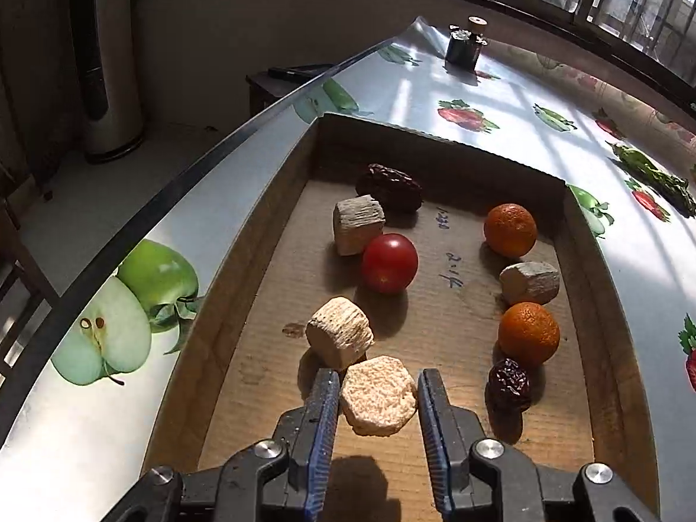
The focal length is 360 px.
Does the red tomato @ (388, 266) measure wider than 12 millimetres across? Reply YES or NO.
YES

So how far away from us is the orange @ (529, 335) in this picture? Reply in plain English.
Somewhere near 165 millimetres.

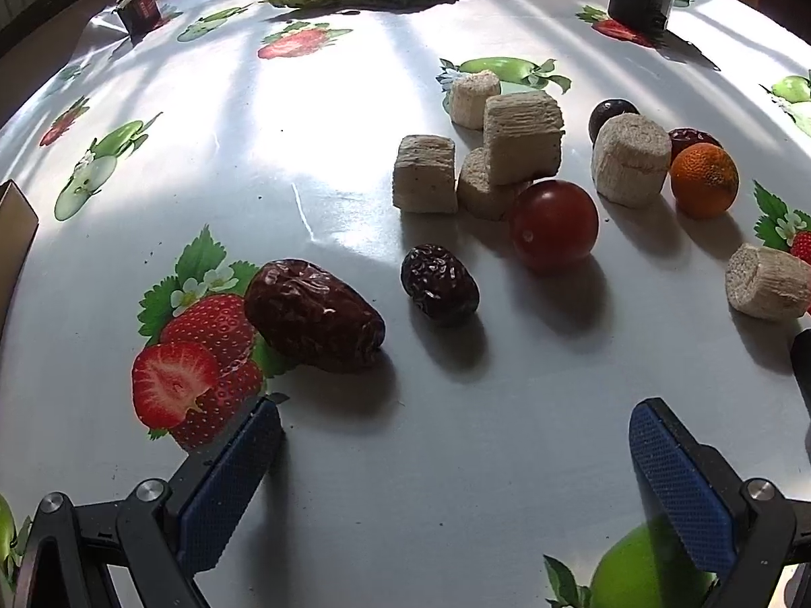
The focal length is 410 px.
So how far away from us is the small orange @ (702, 173) in this picture? Reply in plain English.
Somewhere near 139 millimetres.

